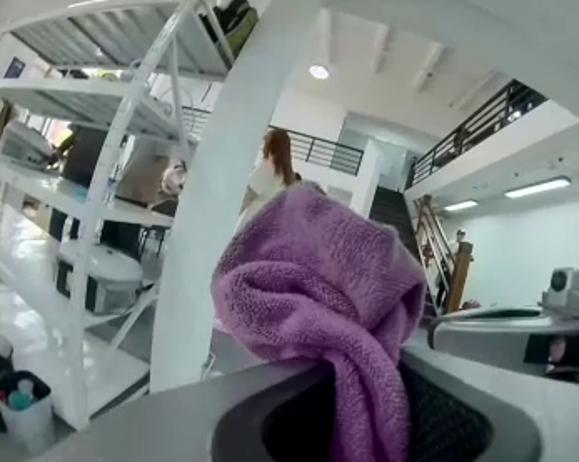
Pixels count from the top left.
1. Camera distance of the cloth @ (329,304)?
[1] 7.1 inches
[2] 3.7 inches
2
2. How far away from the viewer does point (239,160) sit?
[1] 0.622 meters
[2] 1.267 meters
2
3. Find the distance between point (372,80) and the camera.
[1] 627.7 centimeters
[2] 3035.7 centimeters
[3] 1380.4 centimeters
1
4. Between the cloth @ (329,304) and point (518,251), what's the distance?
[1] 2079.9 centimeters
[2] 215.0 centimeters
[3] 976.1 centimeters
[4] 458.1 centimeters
4
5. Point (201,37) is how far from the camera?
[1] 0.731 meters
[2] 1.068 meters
2
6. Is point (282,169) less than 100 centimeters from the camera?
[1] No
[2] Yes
1
